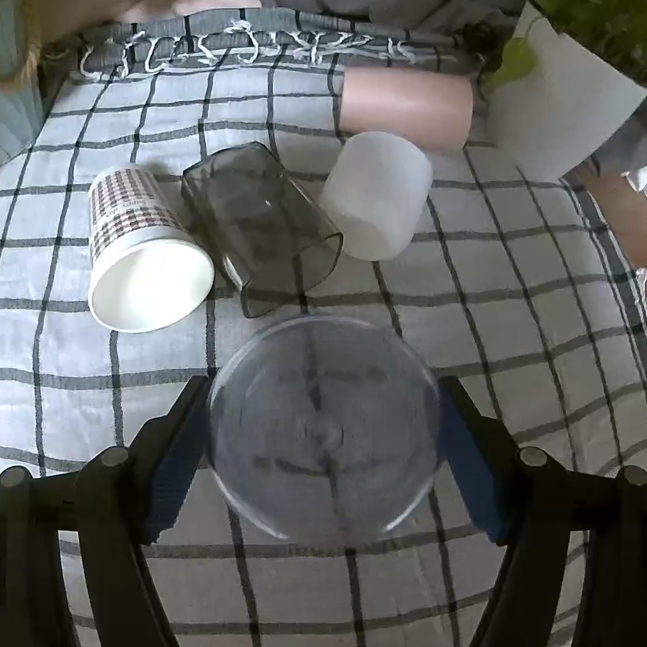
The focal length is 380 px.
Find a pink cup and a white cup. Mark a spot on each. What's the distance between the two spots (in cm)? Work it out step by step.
Pink cup: at (405, 108), depth ≈ 27.6 cm
White cup: at (377, 195), depth ≈ 21.7 cm
Offset in the image plane ≈ 9.4 cm
Depth offset = 27.6 - 21.7 = 5.9 cm
Distance = sqrt(offset in the image plane^2 + depth offset^2) = sqrt(9.4^2 + 5.9^2) = 11.1 cm
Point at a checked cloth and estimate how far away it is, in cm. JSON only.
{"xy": [17, 297], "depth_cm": 20.8}
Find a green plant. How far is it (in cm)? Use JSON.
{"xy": [557, 111], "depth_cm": 25.9}
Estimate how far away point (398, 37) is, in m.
0.361
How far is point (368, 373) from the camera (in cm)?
10.0
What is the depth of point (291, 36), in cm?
34.7
